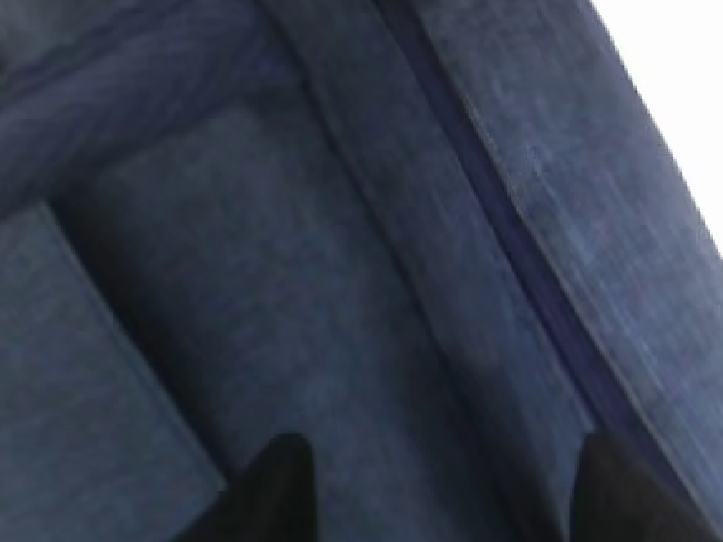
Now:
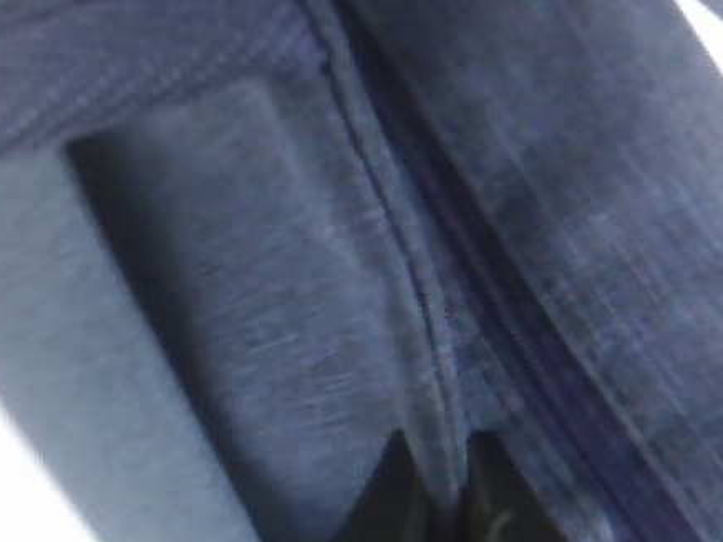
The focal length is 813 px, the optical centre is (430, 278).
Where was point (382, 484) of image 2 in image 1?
on the gripper
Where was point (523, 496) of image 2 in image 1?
on the gripper
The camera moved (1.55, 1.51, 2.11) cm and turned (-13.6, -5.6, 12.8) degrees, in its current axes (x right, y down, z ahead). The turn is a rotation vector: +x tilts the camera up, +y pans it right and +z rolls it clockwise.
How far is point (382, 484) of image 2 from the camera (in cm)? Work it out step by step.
Same point in image 1: it moves with the camera, so can't triangulate
Estimated depth ≈ 9.9 cm
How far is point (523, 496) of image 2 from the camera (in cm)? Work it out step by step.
Same point in image 1: it moves with the camera, so can't triangulate
Estimated depth ≈ 9.7 cm
